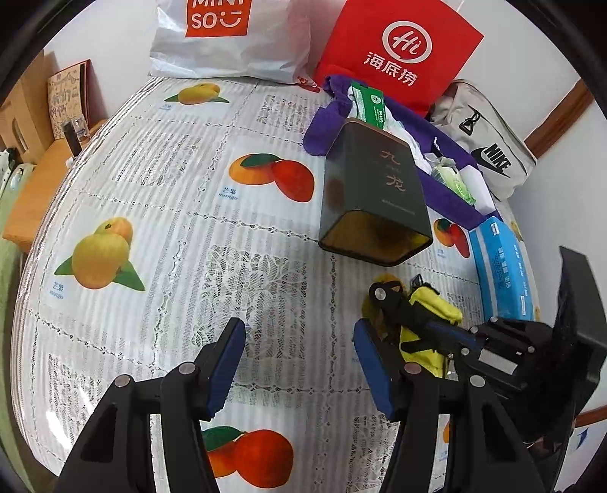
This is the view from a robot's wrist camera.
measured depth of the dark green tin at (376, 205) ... 148 mm
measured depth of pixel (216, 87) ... 245 mm
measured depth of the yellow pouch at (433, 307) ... 182 mm
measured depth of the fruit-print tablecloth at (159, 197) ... 167 mm
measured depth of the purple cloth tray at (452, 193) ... 248 mm
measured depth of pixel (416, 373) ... 71 mm
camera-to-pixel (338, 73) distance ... 300 mm
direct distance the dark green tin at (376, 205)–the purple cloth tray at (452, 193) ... 186 mm
